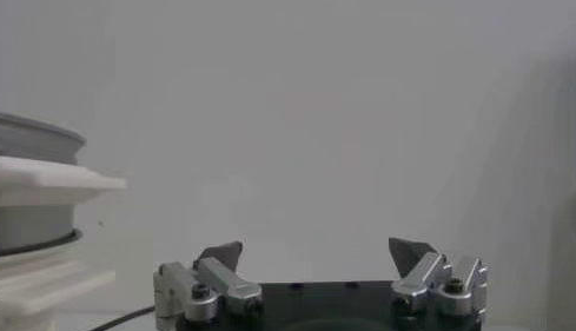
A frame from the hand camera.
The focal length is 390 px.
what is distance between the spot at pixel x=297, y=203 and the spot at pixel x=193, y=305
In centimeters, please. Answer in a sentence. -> In the real scene, the spot at pixel x=297, y=203 and the spot at pixel x=193, y=305 are separated by 45 centimeters, point to point.
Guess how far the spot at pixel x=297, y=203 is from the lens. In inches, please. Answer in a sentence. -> The depth of the spot at pixel x=297, y=203 is 23 inches.
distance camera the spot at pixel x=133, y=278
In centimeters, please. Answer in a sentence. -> The distance between the lens and the spot at pixel x=133, y=278 is 58 centimeters.
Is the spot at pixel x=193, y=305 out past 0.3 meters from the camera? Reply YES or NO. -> NO
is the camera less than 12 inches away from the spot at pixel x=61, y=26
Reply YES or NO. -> NO
